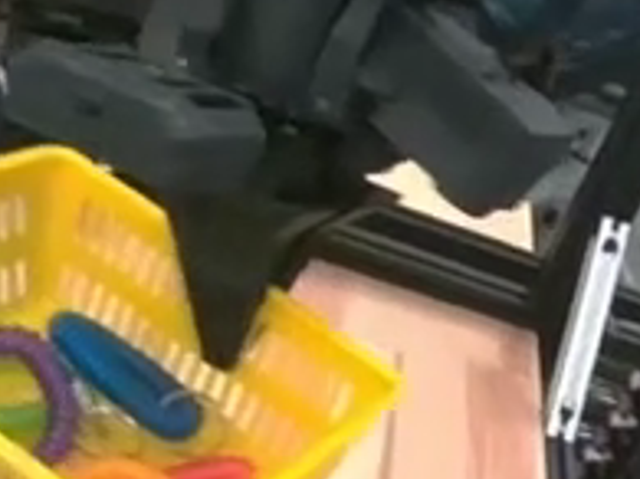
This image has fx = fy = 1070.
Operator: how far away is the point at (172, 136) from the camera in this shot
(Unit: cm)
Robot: About 27.3 cm.
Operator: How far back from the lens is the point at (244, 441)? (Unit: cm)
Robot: It's roughly 37.7 cm from the lens.
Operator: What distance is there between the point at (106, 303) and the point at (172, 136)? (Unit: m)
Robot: About 0.146 m, straight-line.
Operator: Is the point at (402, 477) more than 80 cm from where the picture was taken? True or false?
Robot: false
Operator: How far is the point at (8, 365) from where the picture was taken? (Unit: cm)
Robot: It's 36.9 cm away.
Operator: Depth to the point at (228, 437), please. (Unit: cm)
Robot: Estimated at 37.9 cm.
